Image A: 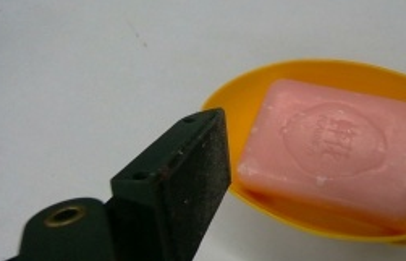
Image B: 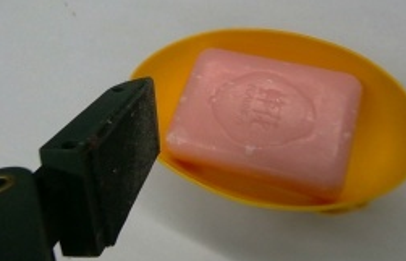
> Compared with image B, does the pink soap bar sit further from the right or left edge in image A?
left
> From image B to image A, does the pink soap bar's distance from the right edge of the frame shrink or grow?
shrink
